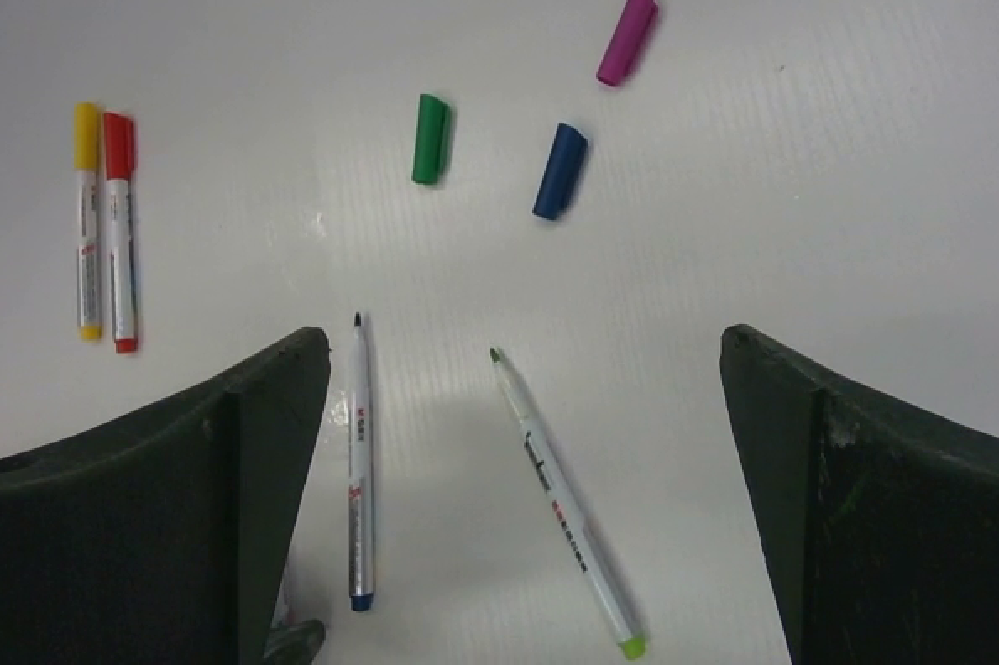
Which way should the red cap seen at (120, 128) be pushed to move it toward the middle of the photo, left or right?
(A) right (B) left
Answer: (A) right
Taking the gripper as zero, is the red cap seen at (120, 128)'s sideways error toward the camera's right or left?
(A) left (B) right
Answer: (A) left
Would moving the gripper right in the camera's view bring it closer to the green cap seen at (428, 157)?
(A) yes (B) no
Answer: (B) no
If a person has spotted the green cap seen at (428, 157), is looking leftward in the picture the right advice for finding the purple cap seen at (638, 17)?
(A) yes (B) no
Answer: (B) no
